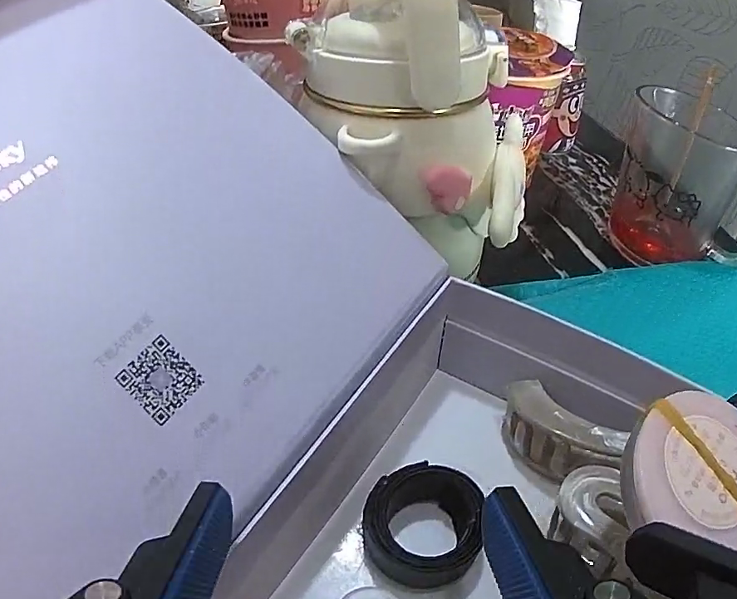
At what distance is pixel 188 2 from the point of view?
40.8cm

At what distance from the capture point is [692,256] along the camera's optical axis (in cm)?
28.5

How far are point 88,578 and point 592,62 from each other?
0.858m

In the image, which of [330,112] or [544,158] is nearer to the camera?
[330,112]

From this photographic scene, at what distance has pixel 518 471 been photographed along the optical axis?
7.66 inches

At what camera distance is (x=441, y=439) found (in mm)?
206

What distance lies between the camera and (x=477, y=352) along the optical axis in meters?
0.212

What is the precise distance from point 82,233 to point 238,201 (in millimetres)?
51

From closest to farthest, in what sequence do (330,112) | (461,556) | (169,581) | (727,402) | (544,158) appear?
(169,581) < (727,402) < (461,556) < (330,112) < (544,158)

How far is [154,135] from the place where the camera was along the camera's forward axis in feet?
0.508

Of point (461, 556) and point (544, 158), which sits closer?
point (461, 556)

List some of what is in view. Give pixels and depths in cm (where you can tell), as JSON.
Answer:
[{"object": "black ring", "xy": [420, 532]}, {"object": "raised lid", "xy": [22, 262], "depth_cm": 11.9}]

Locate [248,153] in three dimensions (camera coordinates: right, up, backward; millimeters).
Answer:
(-41, 52, -170)

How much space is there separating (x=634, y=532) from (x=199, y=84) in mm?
199

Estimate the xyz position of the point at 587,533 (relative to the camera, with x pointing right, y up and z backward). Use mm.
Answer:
(72, -74, -142)

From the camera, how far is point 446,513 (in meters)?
0.181

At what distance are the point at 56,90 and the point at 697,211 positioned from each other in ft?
1.066

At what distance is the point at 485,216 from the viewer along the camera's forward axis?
212 mm
